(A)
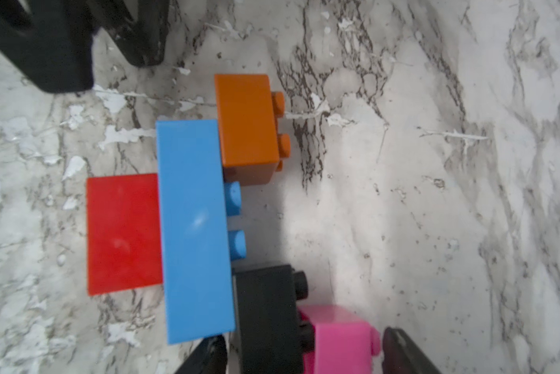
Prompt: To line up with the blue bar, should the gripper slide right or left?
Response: left

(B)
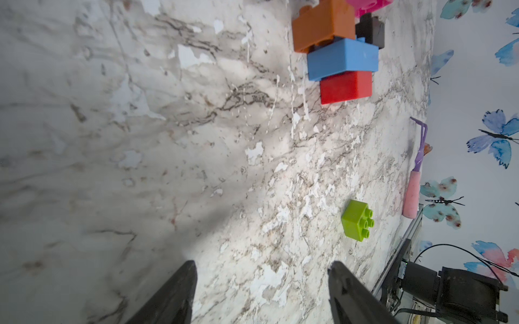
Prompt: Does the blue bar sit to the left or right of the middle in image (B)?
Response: right

